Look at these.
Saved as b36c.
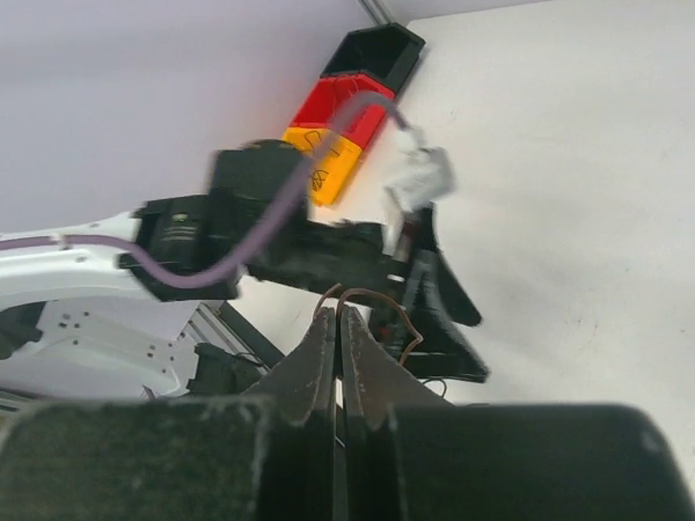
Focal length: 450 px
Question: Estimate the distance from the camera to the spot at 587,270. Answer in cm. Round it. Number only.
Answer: 48

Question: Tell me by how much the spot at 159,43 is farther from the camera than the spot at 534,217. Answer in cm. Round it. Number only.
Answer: 20

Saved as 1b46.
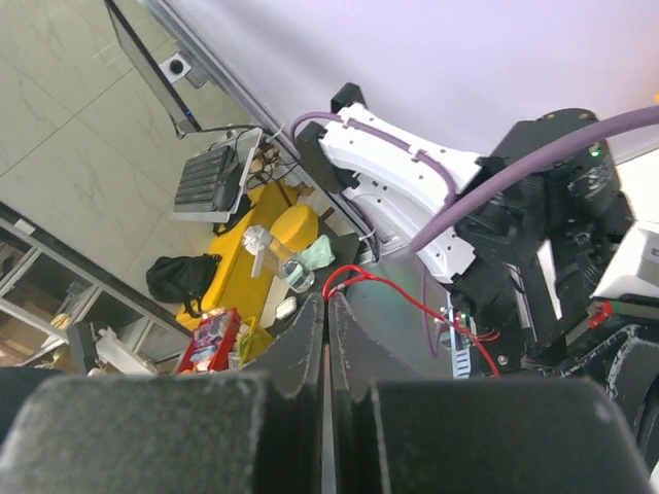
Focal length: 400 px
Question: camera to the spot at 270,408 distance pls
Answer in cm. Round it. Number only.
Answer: 4

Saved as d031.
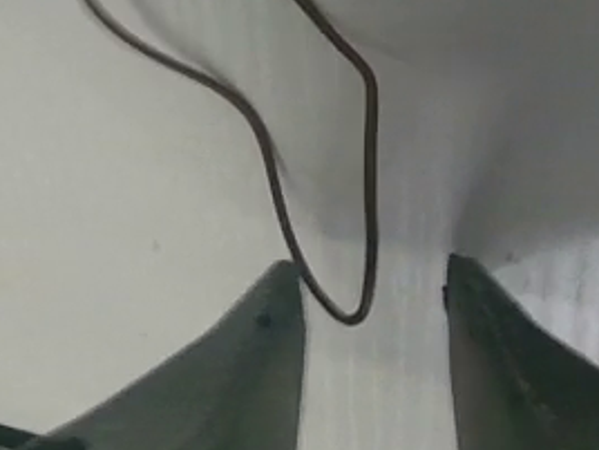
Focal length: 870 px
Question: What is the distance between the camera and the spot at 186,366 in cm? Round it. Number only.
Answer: 10

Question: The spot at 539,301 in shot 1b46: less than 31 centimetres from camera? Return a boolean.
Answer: false

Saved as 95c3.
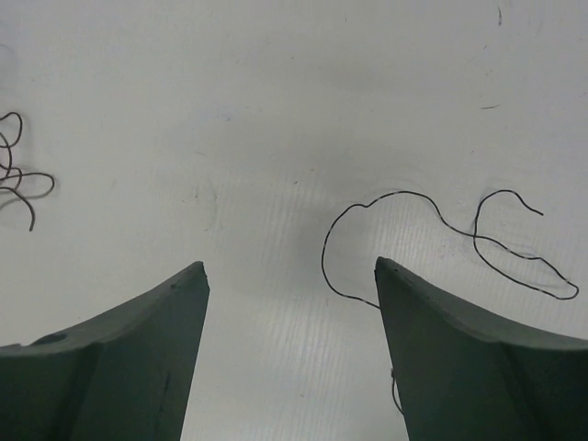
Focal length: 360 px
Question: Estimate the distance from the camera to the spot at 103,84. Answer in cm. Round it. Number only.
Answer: 31

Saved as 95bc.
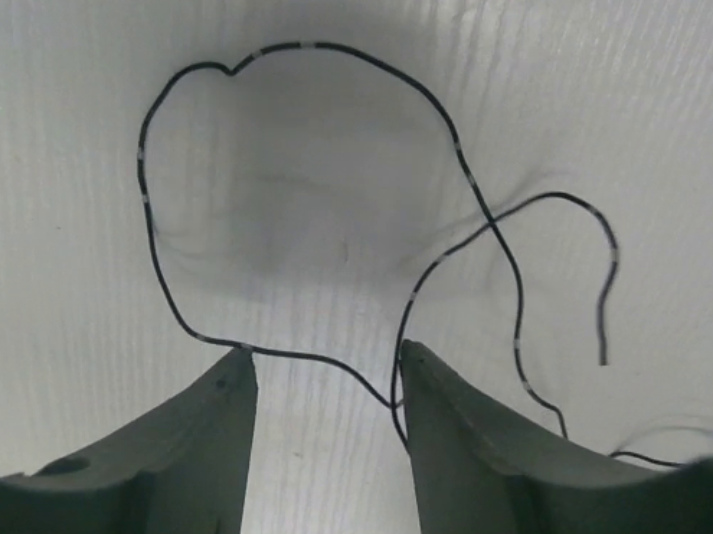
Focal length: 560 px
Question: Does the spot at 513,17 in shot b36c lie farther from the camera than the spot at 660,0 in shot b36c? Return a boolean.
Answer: true

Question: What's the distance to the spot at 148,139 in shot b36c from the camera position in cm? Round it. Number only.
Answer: 79

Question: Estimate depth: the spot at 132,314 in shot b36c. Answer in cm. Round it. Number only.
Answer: 88

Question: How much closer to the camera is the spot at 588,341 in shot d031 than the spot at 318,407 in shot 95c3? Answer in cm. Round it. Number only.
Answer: 15

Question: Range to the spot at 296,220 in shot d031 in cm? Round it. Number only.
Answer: 16

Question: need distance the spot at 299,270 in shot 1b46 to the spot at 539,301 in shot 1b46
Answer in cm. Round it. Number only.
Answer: 56

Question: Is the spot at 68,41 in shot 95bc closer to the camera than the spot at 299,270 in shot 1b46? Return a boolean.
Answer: true

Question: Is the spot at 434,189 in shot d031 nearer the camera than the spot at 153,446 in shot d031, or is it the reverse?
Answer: spot at 153,446 in shot d031

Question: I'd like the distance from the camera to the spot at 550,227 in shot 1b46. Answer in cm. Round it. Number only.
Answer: 27

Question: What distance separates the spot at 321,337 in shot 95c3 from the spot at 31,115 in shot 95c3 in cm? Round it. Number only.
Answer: 32

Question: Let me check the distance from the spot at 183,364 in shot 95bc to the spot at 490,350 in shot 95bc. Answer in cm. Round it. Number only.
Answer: 10

